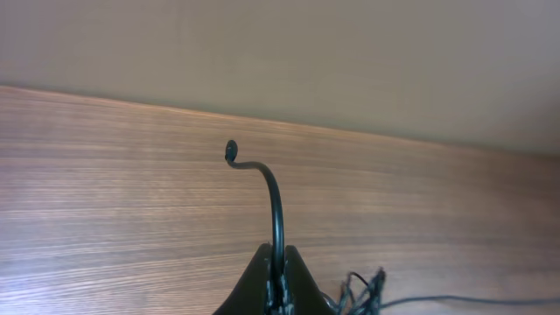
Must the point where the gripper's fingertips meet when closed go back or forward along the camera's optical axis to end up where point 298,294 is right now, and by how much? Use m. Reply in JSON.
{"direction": "back", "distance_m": 0.034}

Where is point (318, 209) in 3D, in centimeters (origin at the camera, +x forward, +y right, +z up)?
(43.6, 5.8, -7.9)

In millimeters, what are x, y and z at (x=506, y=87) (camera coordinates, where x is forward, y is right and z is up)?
(541, 435, 136)

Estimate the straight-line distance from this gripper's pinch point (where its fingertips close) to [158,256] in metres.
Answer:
0.287

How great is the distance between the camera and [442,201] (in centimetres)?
53.0

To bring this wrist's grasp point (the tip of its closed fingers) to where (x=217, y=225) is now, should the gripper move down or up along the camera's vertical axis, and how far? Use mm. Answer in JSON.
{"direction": "down", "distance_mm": 55}

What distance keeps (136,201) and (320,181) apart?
0.900 feet

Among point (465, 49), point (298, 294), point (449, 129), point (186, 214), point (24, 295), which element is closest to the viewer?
point (298, 294)

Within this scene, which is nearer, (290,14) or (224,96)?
(290,14)

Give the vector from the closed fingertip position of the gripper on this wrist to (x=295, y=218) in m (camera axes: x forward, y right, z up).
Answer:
(0.319, 0.023, -0.054)

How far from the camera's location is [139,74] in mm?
423

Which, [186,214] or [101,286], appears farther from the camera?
[186,214]

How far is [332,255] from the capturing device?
0.399m

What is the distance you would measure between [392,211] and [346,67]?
0.825 ft

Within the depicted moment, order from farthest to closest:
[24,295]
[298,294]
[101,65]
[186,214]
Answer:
[101,65], [186,214], [24,295], [298,294]

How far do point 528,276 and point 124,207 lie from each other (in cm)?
65.4

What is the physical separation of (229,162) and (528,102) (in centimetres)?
62.7

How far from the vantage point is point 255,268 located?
0.244 ft

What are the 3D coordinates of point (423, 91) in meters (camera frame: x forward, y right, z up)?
(0.524, 0.267, 0.124)

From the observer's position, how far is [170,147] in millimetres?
421

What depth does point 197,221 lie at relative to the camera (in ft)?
1.209

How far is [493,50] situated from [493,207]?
305 millimetres

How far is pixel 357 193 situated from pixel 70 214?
404mm

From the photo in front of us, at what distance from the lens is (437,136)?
644 mm

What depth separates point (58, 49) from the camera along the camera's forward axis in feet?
1.234

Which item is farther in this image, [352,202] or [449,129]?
[449,129]

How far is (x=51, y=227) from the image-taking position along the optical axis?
0.315m
